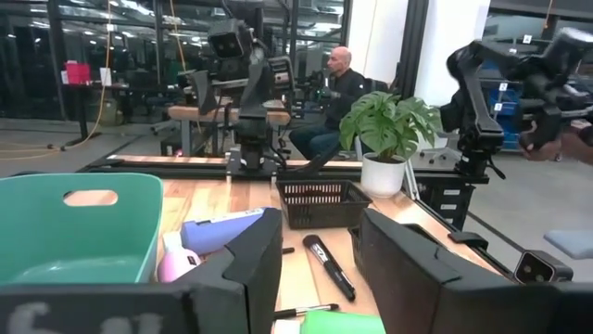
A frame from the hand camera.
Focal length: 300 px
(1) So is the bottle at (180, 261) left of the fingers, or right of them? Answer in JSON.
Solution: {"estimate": "left"}
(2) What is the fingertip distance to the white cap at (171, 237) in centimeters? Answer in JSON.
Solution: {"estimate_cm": 35.2}
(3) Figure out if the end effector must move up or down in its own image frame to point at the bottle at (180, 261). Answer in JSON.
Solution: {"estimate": "down"}
